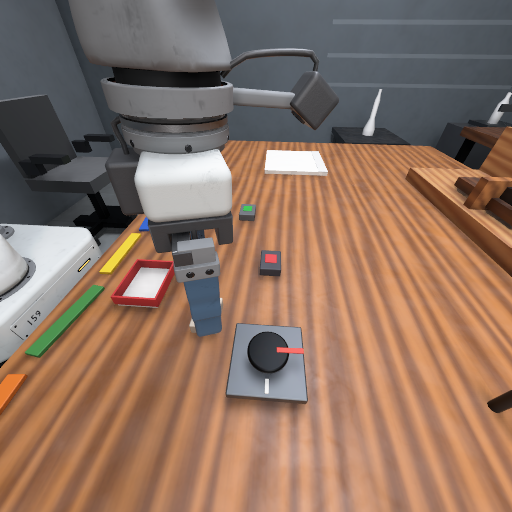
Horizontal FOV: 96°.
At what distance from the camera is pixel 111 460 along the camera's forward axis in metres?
0.291

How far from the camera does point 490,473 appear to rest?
0.933 feet

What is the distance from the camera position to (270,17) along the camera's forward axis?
2.006m

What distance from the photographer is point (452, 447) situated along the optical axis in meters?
0.303

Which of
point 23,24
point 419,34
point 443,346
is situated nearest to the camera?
point 443,346

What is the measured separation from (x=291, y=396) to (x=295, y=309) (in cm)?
17.2

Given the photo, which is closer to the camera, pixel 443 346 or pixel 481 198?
pixel 443 346

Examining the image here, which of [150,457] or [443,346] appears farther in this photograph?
[443,346]

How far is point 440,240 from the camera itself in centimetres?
65.7

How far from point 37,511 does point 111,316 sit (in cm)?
26.2

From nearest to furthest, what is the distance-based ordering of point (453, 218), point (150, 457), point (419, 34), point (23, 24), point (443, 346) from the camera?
1. point (150, 457)
2. point (443, 346)
3. point (453, 218)
4. point (23, 24)
5. point (419, 34)

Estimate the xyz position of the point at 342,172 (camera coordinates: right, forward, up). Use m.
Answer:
(0.401, 1.053, 0.387)

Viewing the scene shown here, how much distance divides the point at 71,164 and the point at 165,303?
6.148 ft

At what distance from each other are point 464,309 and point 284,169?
0.807m

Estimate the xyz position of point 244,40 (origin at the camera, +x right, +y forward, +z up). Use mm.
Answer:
(-107, 2114, 2005)

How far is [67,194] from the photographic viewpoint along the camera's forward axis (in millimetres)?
2259

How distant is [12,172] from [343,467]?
8.720ft

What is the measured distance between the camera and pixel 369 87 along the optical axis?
2.273 m

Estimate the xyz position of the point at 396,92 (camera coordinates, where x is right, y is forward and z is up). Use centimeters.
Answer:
(141.2, 228.3, 164.3)

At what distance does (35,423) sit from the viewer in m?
0.319

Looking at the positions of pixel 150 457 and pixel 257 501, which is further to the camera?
pixel 150 457

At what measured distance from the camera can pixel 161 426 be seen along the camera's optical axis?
0.318 metres

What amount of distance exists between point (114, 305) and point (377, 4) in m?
2.956
